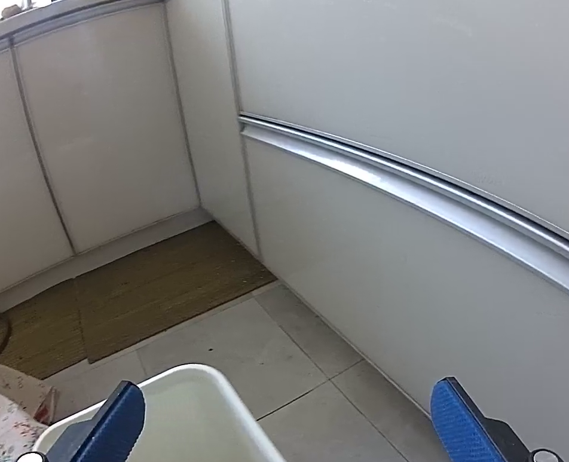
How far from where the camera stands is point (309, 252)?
23.45 inches

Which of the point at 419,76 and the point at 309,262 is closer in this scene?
the point at 419,76

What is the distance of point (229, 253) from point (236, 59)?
555mm

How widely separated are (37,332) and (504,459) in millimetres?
1025

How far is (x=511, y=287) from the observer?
10.80 inches

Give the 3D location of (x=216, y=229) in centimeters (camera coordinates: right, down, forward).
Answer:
(-20.8, -0.8, 112.5)

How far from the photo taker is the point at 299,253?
2.061ft

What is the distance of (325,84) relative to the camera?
1.356 feet

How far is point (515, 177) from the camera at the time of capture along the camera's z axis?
0.246m

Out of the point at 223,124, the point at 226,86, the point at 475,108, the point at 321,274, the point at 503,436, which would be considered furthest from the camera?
the point at 223,124

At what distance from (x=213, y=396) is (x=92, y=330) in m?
0.595

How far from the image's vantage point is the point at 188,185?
1056 mm

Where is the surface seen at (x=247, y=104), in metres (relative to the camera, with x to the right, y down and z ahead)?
(-0.063, -0.218, 0.607)

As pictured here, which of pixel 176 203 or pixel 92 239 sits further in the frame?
pixel 176 203

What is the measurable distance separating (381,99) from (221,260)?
0.716 metres

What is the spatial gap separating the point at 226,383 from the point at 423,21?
1.219 feet

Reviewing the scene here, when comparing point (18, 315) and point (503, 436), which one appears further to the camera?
point (18, 315)

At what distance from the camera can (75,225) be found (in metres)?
0.906

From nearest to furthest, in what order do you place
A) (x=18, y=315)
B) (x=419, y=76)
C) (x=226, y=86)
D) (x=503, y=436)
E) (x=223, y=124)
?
(x=503, y=436) → (x=419, y=76) → (x=226, y=86) → (x=223, y=124) → (x=18, y=315)

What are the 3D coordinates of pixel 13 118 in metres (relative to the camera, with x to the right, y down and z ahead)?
(-0.664, -0.307, 0.704)

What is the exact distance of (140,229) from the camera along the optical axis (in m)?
1.026

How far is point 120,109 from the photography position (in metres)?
0.860

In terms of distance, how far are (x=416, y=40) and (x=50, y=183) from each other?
0.906 meters
